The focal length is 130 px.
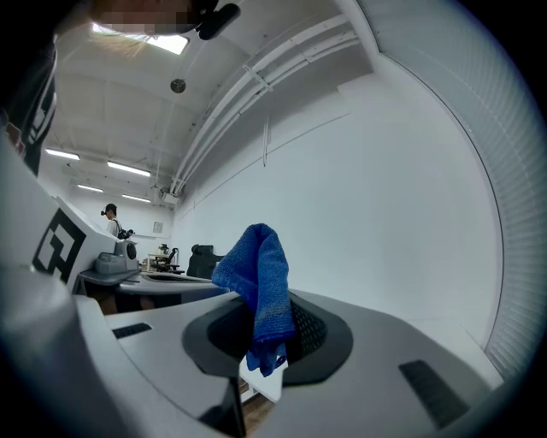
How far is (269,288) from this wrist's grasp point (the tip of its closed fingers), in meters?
0.020

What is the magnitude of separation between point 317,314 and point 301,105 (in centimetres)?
158.0

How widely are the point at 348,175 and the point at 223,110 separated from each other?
1.519 meters

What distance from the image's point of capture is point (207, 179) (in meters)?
2.080

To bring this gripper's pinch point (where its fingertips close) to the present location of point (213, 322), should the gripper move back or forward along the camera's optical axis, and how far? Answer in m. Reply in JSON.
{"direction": "back", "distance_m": 0.050}

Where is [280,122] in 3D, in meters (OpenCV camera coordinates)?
(0.084, -1.048, 1.159)

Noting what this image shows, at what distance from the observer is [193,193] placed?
8.132ft

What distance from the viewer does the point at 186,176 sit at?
213.9 centimetres

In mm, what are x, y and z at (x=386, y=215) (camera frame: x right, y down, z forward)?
(581, -37, 533)

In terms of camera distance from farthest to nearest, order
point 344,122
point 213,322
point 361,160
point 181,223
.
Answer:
point 181,223 → point 344,122 → point 361,160 → point 213,322

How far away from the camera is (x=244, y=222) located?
1224 mm

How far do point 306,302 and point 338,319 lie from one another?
0.025 m

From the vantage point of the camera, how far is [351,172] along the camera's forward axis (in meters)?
0.681

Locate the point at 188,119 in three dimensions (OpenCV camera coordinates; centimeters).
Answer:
(-151.3, -185.1, 170.4)

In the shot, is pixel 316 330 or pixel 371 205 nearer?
pixel 316 330

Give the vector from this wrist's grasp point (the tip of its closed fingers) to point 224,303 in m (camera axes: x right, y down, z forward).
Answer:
(-0.026, 0.003, -0.029)

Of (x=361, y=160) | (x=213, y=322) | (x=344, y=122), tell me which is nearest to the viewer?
(x=213, y=322)

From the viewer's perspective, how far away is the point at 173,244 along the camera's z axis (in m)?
3.230

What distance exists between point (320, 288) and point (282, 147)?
1.152m

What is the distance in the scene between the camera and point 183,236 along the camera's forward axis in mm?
2540

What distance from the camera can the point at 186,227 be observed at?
2.458m

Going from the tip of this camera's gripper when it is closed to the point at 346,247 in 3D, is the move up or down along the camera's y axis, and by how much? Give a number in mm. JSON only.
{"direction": "down", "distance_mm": 84}

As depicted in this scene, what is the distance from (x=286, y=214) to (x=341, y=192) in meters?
0.399

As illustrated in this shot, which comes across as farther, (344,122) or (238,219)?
(238,219)

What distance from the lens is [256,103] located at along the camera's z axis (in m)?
1.584

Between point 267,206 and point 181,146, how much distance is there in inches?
104.57

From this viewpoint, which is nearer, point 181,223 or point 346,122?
point 346,122
